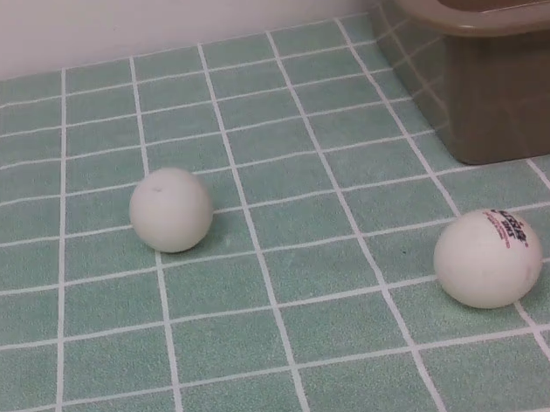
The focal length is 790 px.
**How much distance lies between the plain ball at column 170, row 209 and the logo ball at column 488, row 257, point to point?
A) 5.4 in
B) 15.9 in
C) 9.3 in**
A) 5.4 in

**How far should the jaws open to grab the plain ball at column 170, row 209?
A) 0.8 in
B) 5.9 in
C) 1.6 in
D) 3.0 in**
C) 1.6 in

